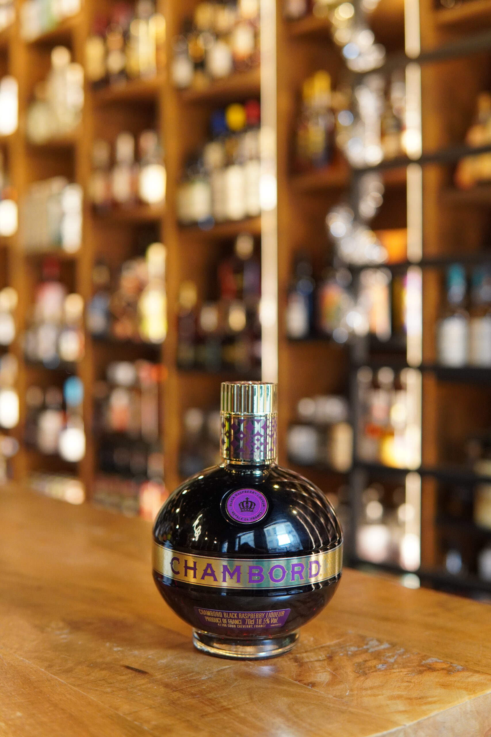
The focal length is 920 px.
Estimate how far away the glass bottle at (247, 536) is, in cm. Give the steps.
Edges: (245, 380), (245, 659)
Real span ≈ 18.0 cm
Apparent span = 659 - 380 = 279 px
Distance = focal length · real span / apparent span = 920 · 18.0 / 279 = 59.4 cm
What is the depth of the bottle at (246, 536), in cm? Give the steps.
Edges: (246, 380), (246, 658)
Real span ≈ 17.9 cm
Apparent span = 658 - 380 = 278 px
Distance = focal length · real span / apparent span = 920 · 17.9 / 278 = 59.2 cm
